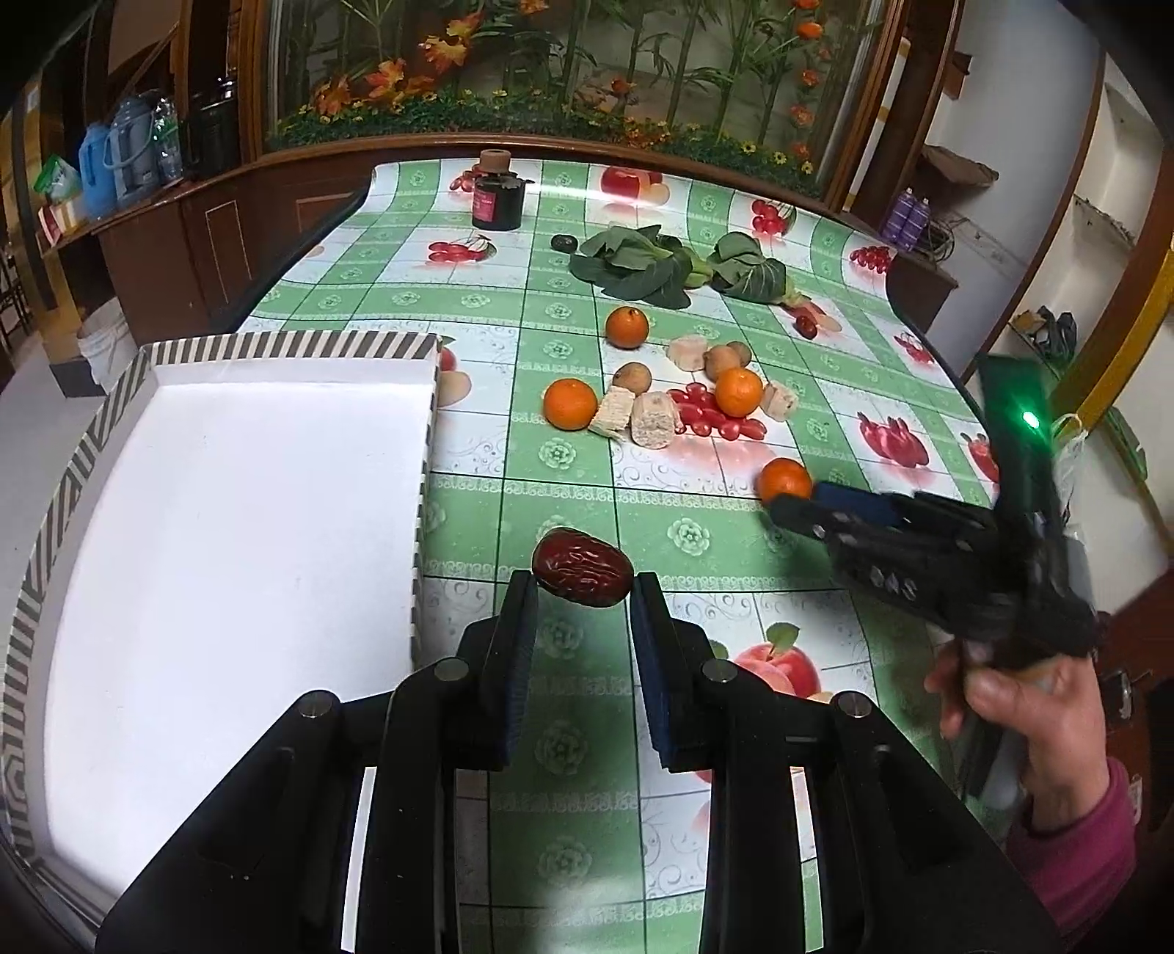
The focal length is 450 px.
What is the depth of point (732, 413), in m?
0.29
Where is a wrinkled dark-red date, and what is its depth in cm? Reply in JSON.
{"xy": [582, 567], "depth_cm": 11.8}
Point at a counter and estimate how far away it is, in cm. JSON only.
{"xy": [557, 734], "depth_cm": 15.9}
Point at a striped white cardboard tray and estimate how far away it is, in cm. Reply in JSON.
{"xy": [219, 514], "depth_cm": 18.0}
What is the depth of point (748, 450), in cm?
28.3
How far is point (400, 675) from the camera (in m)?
0.16
